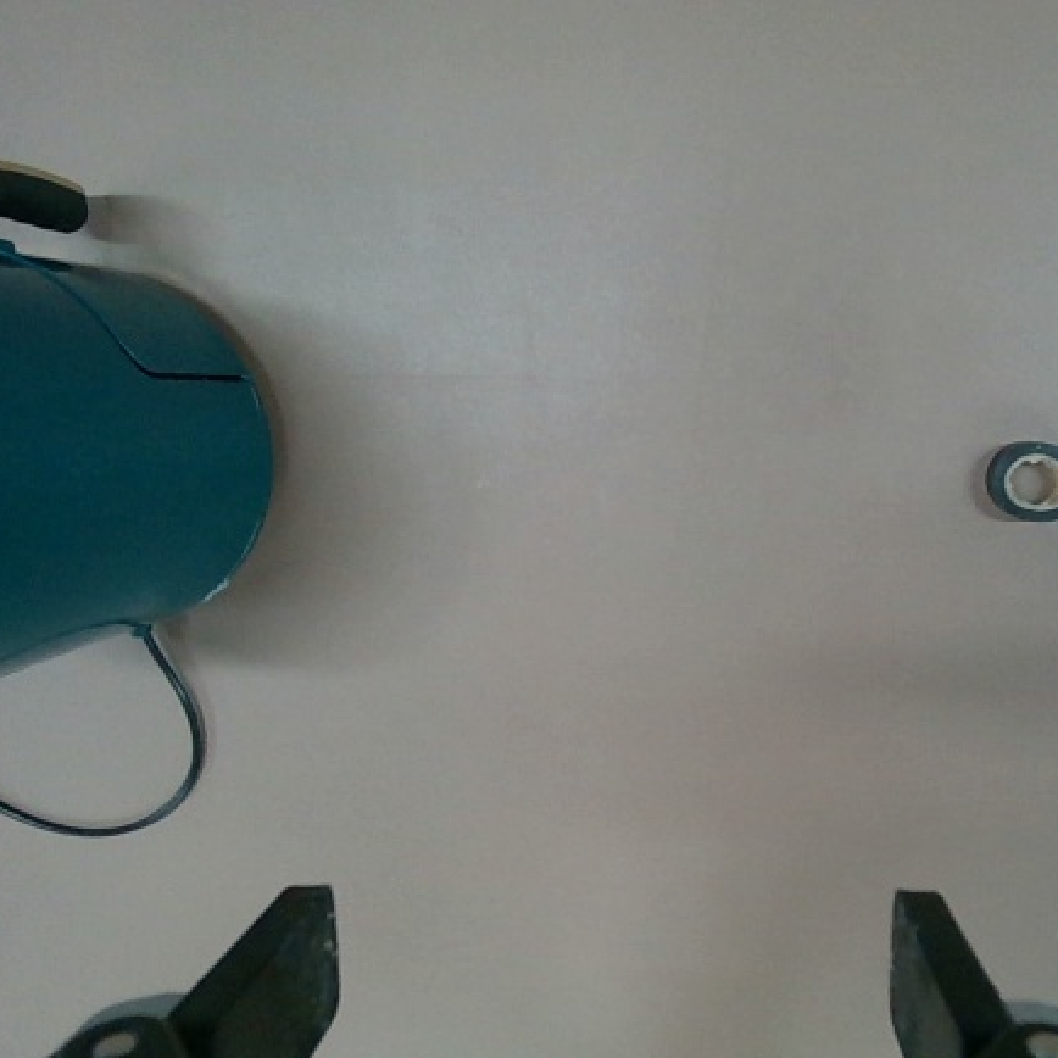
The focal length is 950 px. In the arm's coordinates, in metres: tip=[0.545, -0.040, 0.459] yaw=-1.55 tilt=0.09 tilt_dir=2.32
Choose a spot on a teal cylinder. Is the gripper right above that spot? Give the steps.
Teal cylinder: pixel (76, 427)
Where the gripper would land: (705, 585)
Offset right in the image ~ -0.282 m
Offset up in the image ~ 0.103 m
Image right, in the arm's axes = (cos(yaw), sin(yaw)) = (cos(-1.55), sin(-1.55)) = (0.021, -1.000)
Image up, in the arm's axes = (-sin(yaw), cos(yaw)) = (1.000, 0.021)
Move = offset right * image right + offset up * image up = -0.282 * (0.021, -1.000) + 0.103 * (1.000, 0.021) = (0.097, 0.284) m
Goal = tip + move = (0.545, -0.040) + (0.097, 0.284) = (0.642, 0.244) m
Length of the move = sqrt(0.097**2 + 0.284**2) = 0.300 m
Lined up (within 0.02 m)? 0.300 >= 0.02, so no
